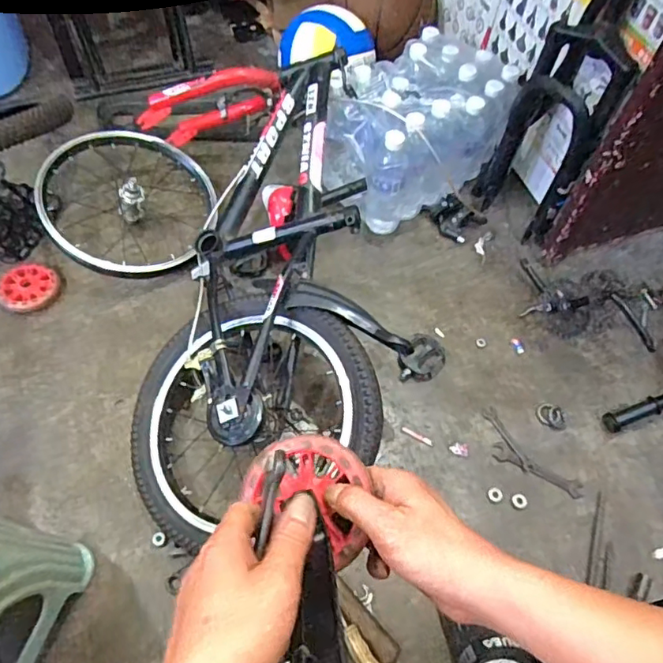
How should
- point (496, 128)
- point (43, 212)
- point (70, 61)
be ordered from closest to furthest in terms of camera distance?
point (43, 212)
point (496, 128)
point (70, 61)

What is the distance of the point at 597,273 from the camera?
1.045 metres

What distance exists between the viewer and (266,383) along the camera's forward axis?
2.999 feet

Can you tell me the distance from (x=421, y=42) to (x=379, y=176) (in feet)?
1.009

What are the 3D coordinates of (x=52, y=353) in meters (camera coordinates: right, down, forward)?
(-0.478, 0.037, 0.938)

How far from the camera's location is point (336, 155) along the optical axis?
1070 millimetres

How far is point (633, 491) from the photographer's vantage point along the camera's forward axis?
2.821ft

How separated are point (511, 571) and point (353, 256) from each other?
780 mm

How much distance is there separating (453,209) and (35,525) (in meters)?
0.898

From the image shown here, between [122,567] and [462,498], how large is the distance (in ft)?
1.680

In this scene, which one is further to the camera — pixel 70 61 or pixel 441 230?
pixel 70 61

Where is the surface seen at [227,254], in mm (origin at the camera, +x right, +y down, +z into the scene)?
(-172, -128, 910)

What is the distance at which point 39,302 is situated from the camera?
96.5 cm

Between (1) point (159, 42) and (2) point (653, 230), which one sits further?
(1) point (159, 42)

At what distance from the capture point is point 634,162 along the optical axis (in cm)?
89.2

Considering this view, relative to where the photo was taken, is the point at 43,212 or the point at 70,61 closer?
the point at 43,212

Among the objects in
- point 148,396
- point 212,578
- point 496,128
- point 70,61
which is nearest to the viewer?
point 212,578

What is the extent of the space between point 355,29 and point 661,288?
78.0 centimetres

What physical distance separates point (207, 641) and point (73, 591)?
1.841 ft

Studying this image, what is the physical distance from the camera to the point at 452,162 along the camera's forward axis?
1.047 m

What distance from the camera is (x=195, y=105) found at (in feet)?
3.319

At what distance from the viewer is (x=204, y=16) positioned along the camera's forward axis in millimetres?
1374

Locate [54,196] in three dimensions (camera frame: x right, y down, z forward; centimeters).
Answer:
(-53.7, -26.1, 106.4)
